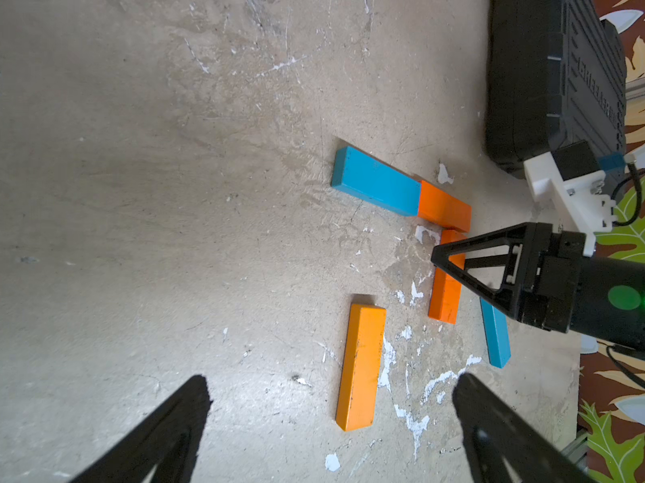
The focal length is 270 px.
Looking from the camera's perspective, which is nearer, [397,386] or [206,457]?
[206,457]

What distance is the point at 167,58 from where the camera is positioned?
0.154 m

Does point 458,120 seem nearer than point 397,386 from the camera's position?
No

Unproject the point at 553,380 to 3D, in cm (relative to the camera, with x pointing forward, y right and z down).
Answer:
(47.8, 42.2, 23.9)

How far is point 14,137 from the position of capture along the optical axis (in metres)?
0.124

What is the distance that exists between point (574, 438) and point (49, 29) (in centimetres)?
91.8

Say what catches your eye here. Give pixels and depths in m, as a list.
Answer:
- loose orange block [362,367]: 0.212 m

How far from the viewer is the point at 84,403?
0.137 m

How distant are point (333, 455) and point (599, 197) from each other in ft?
0.938

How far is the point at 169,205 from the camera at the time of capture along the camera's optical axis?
0.155 m

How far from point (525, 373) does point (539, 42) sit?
0.427m

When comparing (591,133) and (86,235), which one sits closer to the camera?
(86,235)

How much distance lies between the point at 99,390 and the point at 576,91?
0.511m

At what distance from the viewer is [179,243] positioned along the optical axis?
158mm

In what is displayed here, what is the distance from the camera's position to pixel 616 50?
1.403ft

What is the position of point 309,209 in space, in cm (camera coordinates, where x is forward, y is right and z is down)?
(20.2, -0.9, -2.3)

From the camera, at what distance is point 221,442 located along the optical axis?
0.560 ft

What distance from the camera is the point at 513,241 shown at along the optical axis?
0.651 feet
